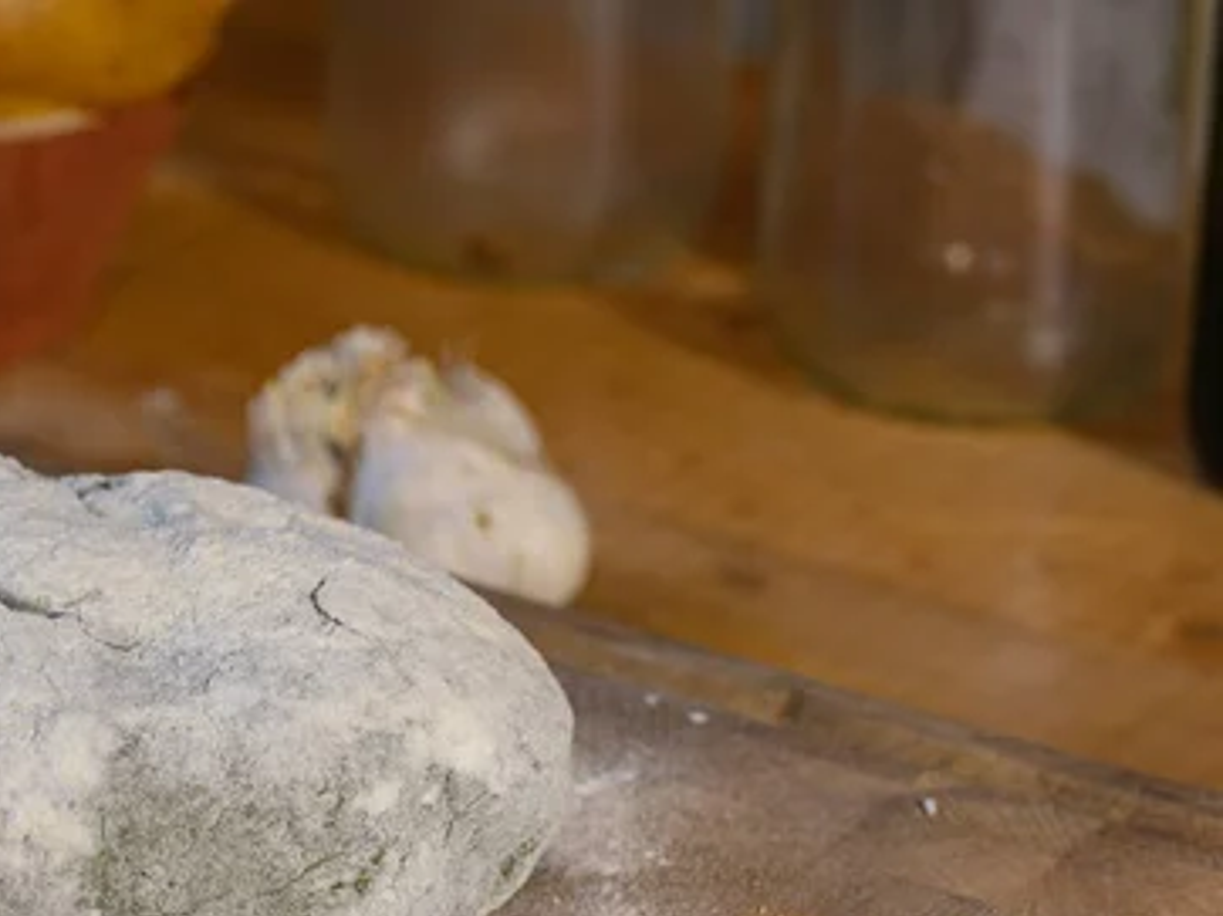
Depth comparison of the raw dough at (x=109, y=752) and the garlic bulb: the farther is the garlic bulb.
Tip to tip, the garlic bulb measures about 8 cm.
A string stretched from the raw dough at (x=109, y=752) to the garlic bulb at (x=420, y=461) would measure 20 cm.
